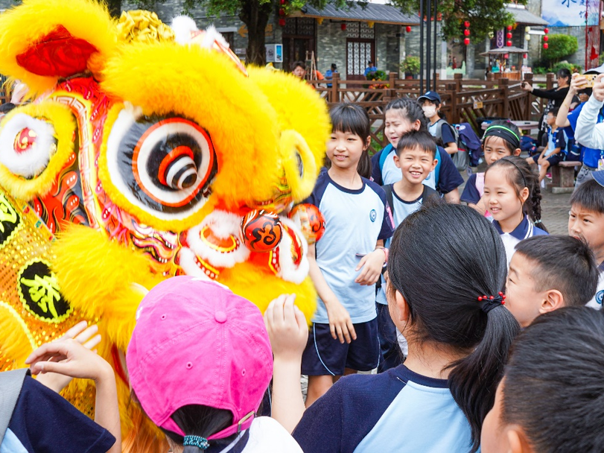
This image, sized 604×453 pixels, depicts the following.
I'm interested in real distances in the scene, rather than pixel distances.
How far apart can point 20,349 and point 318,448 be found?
2.79 feet

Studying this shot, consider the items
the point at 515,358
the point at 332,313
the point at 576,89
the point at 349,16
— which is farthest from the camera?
the point at 349,16

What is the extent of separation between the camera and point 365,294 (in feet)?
9.86

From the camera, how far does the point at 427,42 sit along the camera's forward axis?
7.93 meters

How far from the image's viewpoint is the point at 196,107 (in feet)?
5.82

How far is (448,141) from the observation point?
19.5ft

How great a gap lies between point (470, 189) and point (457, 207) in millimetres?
2414

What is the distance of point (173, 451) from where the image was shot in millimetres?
1247

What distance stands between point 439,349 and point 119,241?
84 centimetres

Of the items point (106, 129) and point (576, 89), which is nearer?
point (106, 129)

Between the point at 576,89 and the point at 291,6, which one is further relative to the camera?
the point at 291,6

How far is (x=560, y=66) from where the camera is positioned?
29564 mm

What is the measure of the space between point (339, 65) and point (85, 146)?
2345 cm

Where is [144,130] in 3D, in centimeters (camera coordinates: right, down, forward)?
(-40, -24, 181)

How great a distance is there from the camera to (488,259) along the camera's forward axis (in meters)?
1.41

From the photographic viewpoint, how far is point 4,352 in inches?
70.6

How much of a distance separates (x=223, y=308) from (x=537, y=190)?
248 cm

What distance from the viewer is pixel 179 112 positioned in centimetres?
181

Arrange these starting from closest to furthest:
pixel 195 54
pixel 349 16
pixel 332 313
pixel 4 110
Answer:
pixel 195 54
pixel 332 313
pixel 4 110
pixel 349 16

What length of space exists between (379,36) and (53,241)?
24940 mm

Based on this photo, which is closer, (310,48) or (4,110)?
(4,110)

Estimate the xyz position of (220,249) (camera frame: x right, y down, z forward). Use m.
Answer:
(-0.21, 0.06, 1.86)

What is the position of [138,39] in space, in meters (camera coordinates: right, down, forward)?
(-0.42, -0.48, 1.84)
